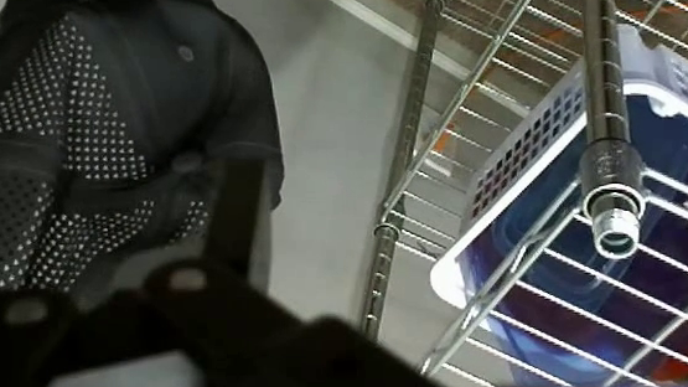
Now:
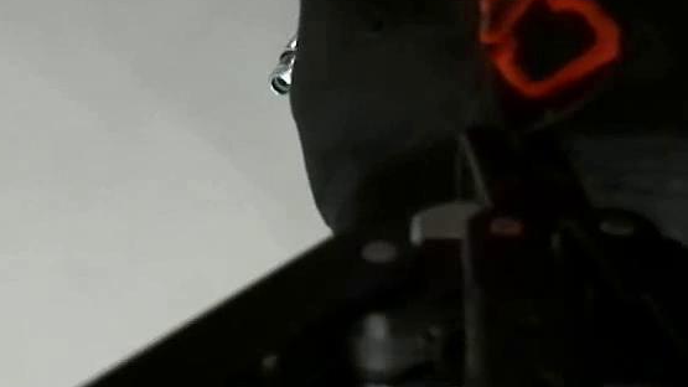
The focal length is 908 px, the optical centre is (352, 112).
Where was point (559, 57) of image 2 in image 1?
moved
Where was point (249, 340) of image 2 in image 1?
on the gripper
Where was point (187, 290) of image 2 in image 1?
out of view
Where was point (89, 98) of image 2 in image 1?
out of view
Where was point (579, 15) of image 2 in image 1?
moved
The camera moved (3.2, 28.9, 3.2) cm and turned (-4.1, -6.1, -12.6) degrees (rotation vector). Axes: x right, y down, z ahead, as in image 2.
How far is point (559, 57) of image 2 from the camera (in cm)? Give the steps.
Match in image 1: it moved, so can't triangulate
Estimated depth ≈ 15.3 cm
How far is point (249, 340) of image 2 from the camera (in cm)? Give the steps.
Match in image 1: it moves with the camera, so can't triangulate
Estimated depth ≈ 10.2 cm
